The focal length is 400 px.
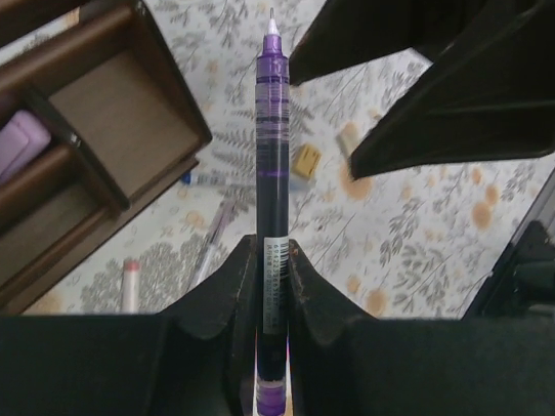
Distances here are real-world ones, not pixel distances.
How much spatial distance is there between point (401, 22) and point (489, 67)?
0.339 feet

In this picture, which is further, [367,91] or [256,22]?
[367,91]

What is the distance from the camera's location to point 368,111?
0.48 m

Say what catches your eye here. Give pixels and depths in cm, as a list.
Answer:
- organizer (108, 101): 26.2 cm

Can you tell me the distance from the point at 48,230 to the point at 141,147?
0.11 metres

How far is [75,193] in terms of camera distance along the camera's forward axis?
1.019 feet

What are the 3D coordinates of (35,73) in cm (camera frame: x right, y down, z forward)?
(-12.9, -7.1, 20.8)

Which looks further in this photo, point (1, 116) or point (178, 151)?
point (178, 151)

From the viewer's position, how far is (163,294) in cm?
35.2

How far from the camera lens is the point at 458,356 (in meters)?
0.03

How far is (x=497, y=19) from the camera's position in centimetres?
12.9

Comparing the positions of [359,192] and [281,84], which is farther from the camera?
[359,192]

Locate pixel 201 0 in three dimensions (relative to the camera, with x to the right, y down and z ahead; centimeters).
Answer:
(-7.7, -20.9, 39.6)

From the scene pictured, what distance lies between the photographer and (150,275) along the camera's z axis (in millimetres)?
349

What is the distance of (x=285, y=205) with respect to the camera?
4.63 inches

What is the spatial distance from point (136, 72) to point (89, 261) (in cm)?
15.9

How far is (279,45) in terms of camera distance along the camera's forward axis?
112 mm

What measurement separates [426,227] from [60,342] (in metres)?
0.52
